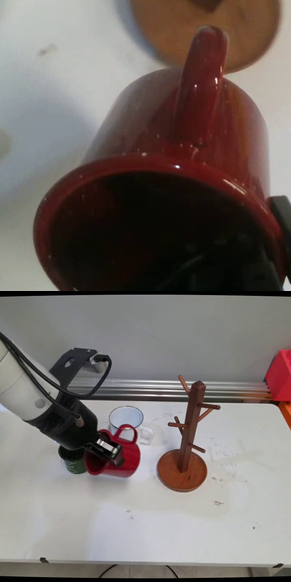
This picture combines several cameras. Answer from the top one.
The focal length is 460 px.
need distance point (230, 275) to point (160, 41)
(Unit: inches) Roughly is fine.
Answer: 12 in
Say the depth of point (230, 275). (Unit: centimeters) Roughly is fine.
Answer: 13 cm
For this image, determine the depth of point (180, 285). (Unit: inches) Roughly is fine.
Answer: 5 in
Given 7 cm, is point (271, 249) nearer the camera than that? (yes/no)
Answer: no
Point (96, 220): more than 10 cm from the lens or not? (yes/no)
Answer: yes
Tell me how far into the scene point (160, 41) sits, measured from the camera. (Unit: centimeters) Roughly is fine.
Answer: 42 cm
